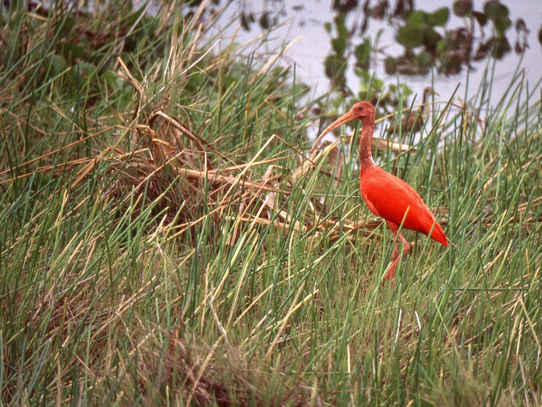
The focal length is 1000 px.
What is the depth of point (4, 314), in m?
2.224
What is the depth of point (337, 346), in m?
2.108
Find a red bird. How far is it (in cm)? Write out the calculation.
Pixel: (388, 189)
Edges: (346, 113), (409, 250)
Size in the image = √((409 − 346)² + (250 − 113)²) = 151 px
True size ≈ 38.0 cm
Distance from the camera = focal length × true size ÷ size in the image = 1000 × 38.0 ÷ 151 = 251.7 cm
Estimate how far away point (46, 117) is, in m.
3.341
